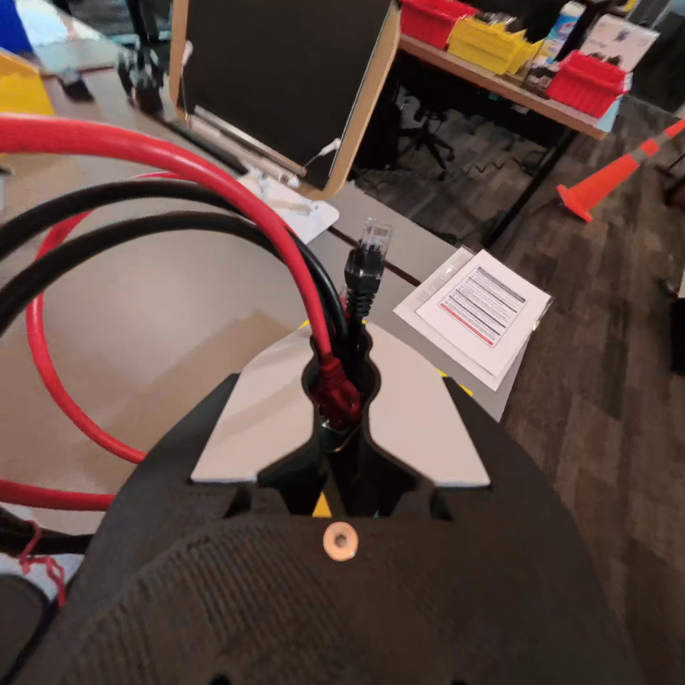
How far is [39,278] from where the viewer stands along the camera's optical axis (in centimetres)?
7.6

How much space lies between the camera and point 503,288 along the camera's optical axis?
607 millimetres

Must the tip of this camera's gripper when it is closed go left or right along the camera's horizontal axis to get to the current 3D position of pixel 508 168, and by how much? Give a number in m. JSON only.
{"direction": "right", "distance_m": 1.525}

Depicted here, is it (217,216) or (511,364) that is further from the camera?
(511,364)

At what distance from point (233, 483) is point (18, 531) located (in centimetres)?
10.5

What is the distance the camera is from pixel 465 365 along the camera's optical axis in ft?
1.597

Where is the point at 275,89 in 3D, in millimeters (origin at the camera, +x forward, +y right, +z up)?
(393, -91, 345)

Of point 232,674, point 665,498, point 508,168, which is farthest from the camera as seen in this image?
point 508,168

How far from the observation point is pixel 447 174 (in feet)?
7.718

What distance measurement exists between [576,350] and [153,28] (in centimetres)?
420.4

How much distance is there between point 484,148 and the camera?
9.002ft

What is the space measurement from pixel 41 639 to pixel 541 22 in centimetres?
292.3

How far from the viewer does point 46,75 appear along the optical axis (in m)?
0.684

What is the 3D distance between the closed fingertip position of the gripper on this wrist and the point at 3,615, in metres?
0.376

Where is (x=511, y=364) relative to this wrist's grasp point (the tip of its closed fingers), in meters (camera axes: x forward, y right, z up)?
(0.362, 0.299, -0.046)

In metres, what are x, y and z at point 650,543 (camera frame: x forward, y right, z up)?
(1.111, 1.191, -0.779)

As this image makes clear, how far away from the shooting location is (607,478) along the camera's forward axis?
47.95 inches

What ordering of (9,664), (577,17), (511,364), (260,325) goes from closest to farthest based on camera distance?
(9,664)
(260,325)
(511,364)
(577,17)

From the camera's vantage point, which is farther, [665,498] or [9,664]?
[665,498]

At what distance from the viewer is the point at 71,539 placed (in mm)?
119

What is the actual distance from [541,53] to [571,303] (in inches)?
52.08

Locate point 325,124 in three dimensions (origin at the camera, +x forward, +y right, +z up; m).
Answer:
(0.384, -0.023, 0.292)

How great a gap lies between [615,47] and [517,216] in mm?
988

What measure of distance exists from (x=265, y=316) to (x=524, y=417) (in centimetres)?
132.2

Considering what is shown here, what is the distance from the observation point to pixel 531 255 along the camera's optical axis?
1.982 m

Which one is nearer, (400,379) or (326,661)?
(326,661)

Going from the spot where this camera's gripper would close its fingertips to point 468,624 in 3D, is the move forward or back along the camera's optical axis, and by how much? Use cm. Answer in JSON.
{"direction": "back", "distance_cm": 10.4}
